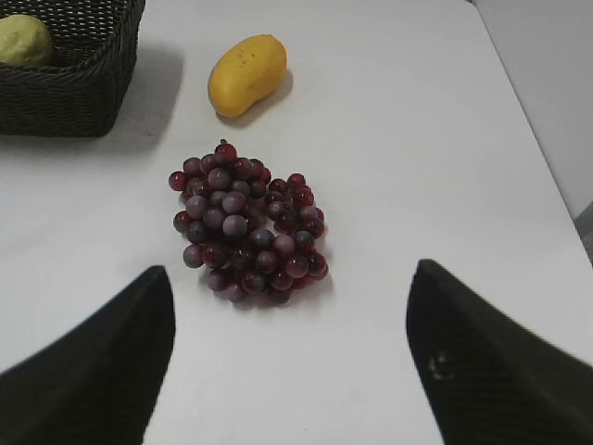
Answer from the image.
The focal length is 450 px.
The basket seen at [69, 93], left or right of the fingertips, and how much, in cm?
left: 20.0
camera to the basket seen at [69, 93] distance pls
Give it in cm. Just the number.
42.2
